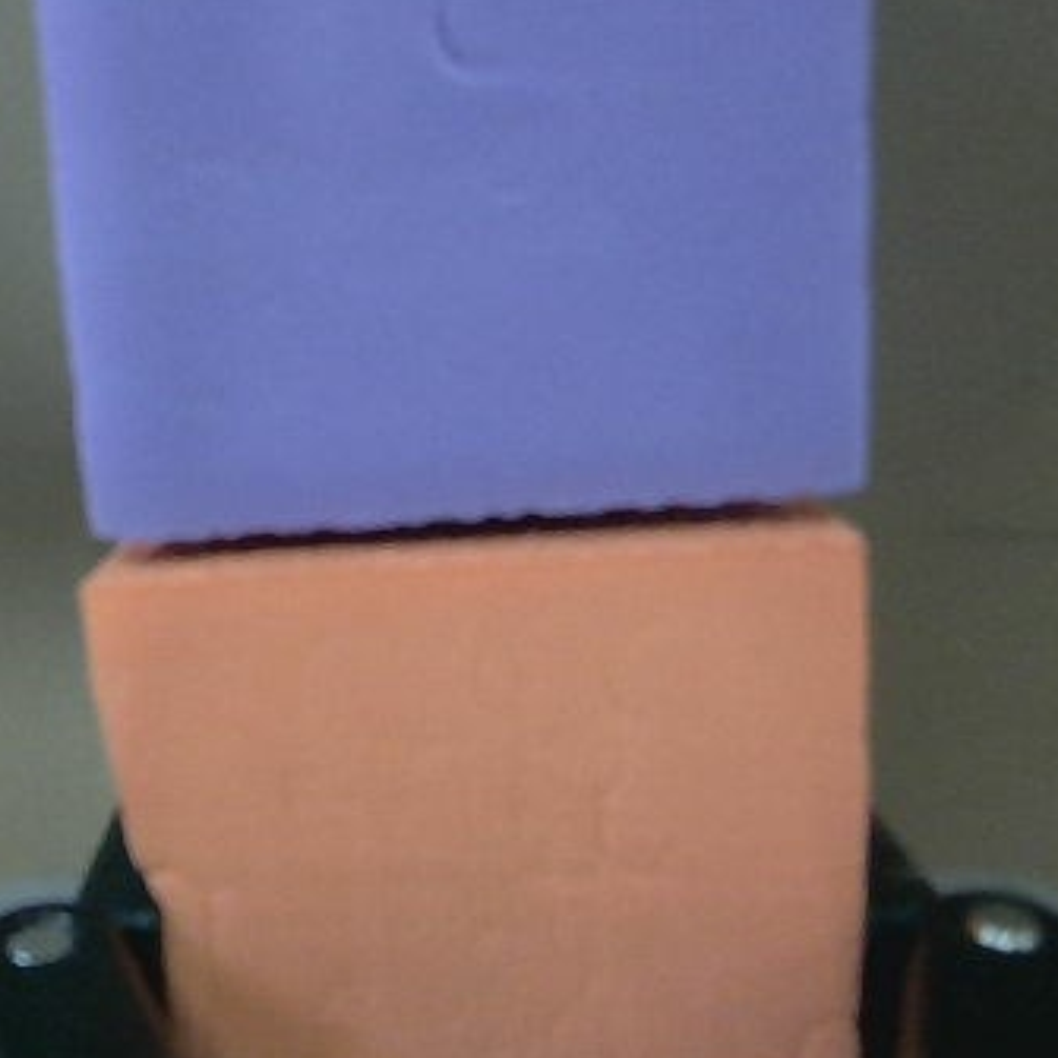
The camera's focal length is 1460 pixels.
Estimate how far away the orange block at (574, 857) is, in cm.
11.3
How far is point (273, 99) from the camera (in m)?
0.10
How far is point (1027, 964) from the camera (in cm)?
10.2
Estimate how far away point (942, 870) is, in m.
0.18
